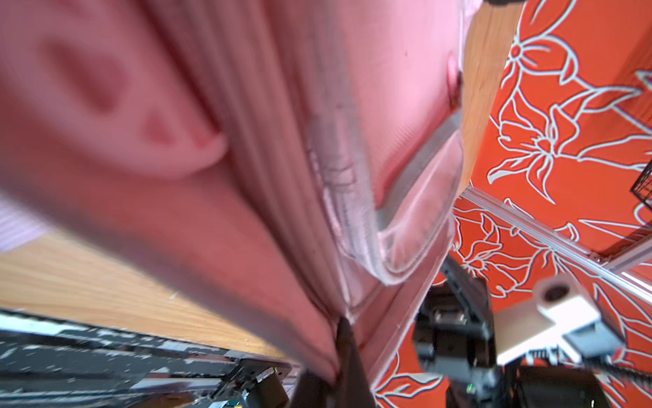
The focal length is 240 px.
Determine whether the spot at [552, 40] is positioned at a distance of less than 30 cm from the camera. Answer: no
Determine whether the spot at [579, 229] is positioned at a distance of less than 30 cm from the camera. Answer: no
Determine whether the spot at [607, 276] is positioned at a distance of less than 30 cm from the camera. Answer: no
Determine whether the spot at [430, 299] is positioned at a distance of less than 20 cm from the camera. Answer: no
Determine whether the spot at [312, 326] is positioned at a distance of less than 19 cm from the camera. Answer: yes
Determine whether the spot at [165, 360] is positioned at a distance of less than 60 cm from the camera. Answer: yes
